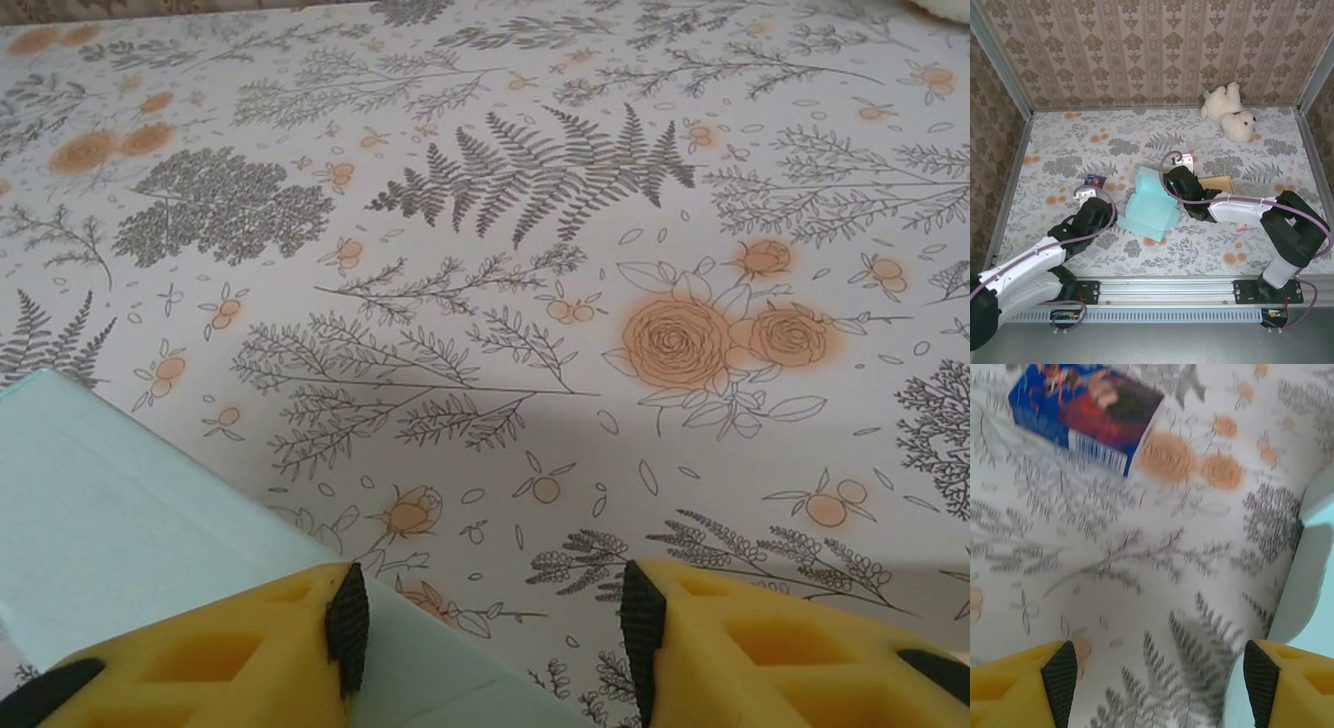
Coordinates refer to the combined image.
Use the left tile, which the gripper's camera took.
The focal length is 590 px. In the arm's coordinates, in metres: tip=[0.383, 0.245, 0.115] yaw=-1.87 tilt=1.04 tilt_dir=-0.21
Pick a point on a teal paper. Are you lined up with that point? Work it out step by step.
Teal paper: at (122, 516)
Spot straight below the gripper: (547, 669)
Gap right in the picture ~ -0.075 m
Gap up in the picture ~ 0.018 m
Picture right, in the arm's axes = (cos(yaw), sin(yaw)) = (cos(-1.87), sin(-1.87)) = (-0.295, -0.956)
Picture up, in the arm's axes = (-sin(yaw), cos(yaw)) = (0.956, -0.295)
Move = gap right * picture right + gap up * picture up = -0.075 * (-0.295, -0.956) + 0.018 * (0.956, -0.295) = (0.039, 0.066) m
Target = tip + move = (0.383, 0.245) + (0.039, 0.066) = (0.422, 0.311) m
Distance to move = sqrt(0.039**2 + 0.066**2) = 0.077 m
Lined up (within 0.02 m)? 0.077 >= 0.02, so no
